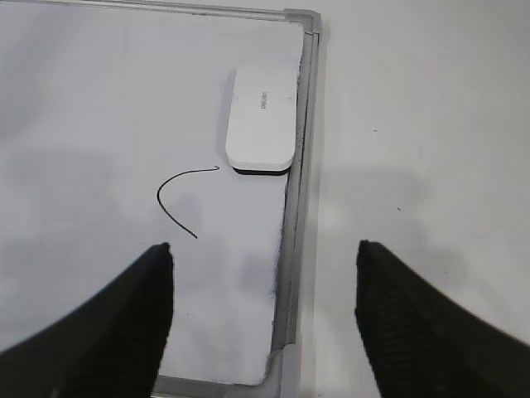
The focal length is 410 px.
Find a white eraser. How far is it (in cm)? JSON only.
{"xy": [262, 123], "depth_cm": 37.1}
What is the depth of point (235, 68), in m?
0.46
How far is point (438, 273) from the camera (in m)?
0.32
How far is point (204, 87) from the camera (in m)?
0.44
